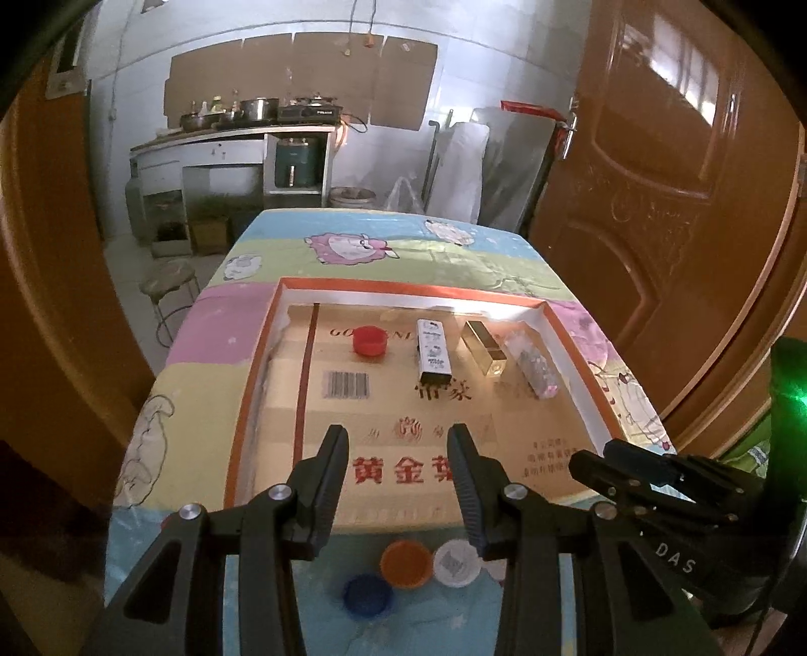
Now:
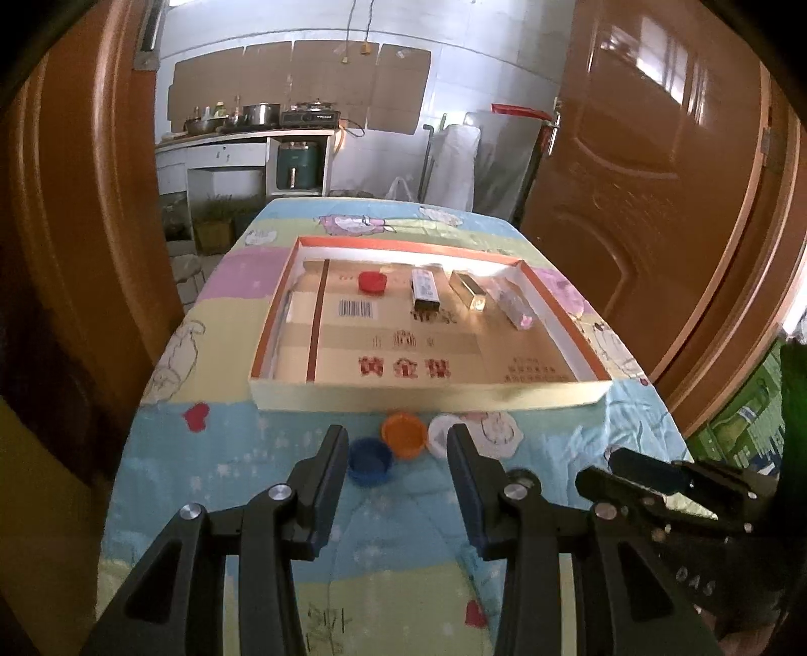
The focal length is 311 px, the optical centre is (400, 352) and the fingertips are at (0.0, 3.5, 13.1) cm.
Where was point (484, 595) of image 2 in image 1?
out of view
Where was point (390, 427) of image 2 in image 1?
[390, 555]
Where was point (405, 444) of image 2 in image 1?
[406, 577]
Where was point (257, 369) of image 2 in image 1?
[234, 475]
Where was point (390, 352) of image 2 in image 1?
[391, 449]
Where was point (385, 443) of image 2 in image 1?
[384, 577]
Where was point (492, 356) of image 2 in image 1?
[510, 443]
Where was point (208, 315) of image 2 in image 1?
[177, 387]
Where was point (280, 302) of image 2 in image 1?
[257, 374]
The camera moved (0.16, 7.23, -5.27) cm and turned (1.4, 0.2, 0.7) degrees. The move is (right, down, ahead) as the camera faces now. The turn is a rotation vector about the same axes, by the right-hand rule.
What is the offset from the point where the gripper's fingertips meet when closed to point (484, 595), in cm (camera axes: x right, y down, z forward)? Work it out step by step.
Same point in image 1: out of view, so can't triangulate
Depth by eye ≈ 13.1 cm
Right of the camera ≈ 4.8 cm
Down from the camera ≈ 13.8 cm
From the fingertips = (right, down, depth) - fingertips = (4.8, 13.8, 13.1) - (0.0, 3.5, 13.1) = (4.8, 10.3, 0.0) cm
Would closing now pinch that exact spot? no
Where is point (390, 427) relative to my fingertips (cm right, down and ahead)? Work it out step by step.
Same point in image 1: (390, 555)
Lens distortion: too large to triangulate
Depth by eye ≈ 19.9 cm
Right of the camera = (x - centre x) * depth / focal length = (390 - 400) * 19.9 / 311 = -0.6 cm
Down from the camera = (y - centre y) * depth / focal length = (427 - 352) * 19.9 / 311 = 4.8 cm
From the fingertips = (right, down, depth) - fingertips = (-0.6, 4.8, 19.9) - (0.0, 3.5, 13.1) = (-0.6, 1.3, 6.8) cm
Would closing now pinch that exact spot? no
